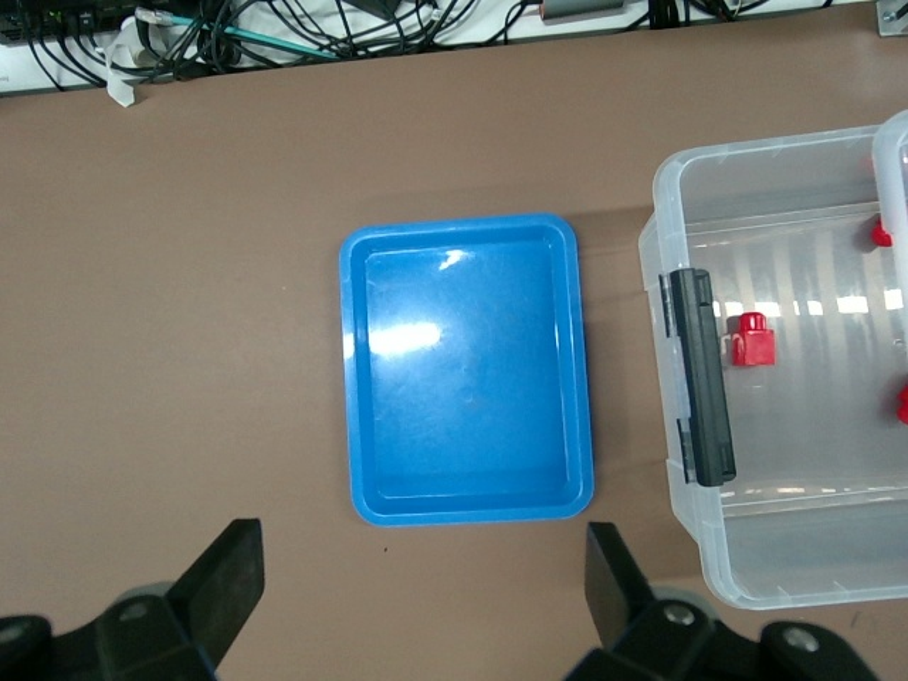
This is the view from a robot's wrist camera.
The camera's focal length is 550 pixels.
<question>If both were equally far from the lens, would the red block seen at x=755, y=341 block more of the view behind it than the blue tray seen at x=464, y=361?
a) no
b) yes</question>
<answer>a</answer>
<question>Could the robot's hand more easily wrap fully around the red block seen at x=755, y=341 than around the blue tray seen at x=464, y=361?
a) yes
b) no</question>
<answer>a</answer>
